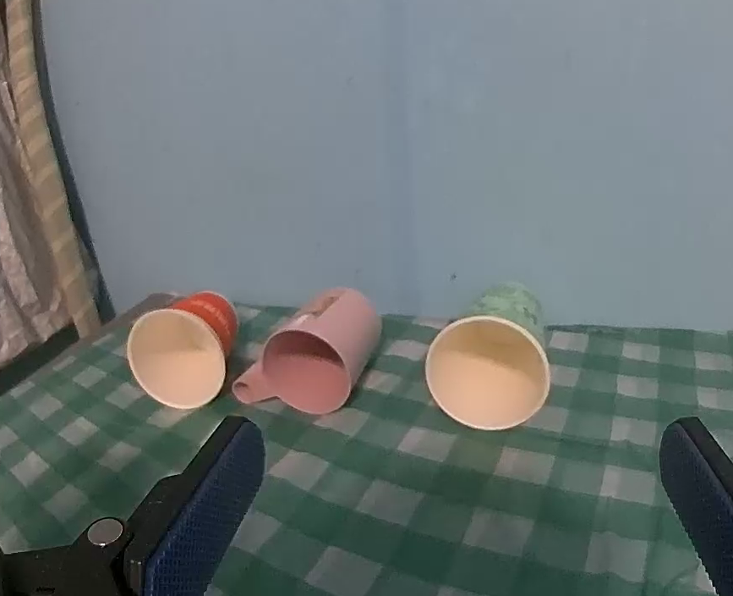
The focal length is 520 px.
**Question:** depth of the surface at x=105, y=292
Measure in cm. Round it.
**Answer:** About 74cm

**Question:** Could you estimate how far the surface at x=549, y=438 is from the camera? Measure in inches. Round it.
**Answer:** About 13in

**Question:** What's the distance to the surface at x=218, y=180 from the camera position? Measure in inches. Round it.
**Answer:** About 23in

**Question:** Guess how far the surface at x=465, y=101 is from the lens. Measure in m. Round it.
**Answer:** About 0.43m

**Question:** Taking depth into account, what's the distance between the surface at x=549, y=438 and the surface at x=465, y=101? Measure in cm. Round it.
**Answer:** About 29cm

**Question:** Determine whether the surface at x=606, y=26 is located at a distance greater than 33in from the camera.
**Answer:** No

